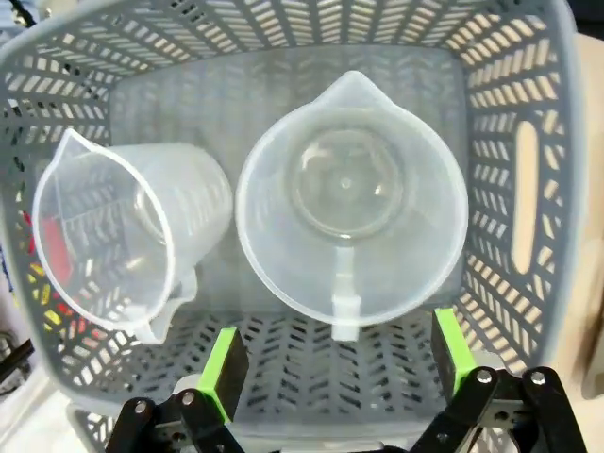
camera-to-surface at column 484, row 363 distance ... 100 millimeters
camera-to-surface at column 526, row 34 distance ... 126 millimeters
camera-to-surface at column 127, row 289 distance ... 189 millimeters
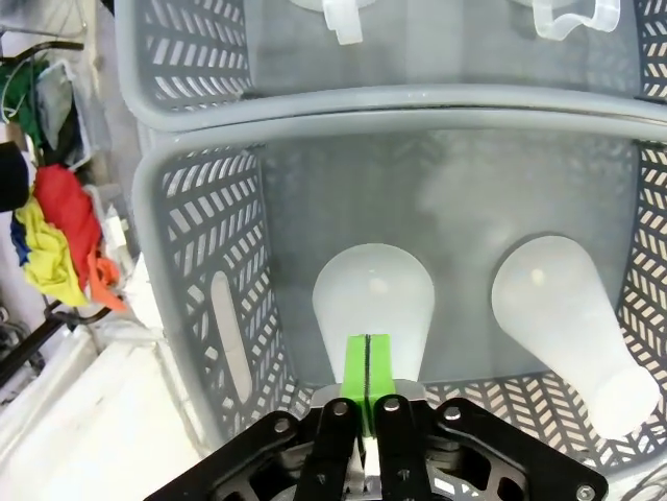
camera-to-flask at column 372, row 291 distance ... 239 millimeters
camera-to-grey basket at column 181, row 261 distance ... 154 millimeters
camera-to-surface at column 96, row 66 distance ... 1044 millimeters
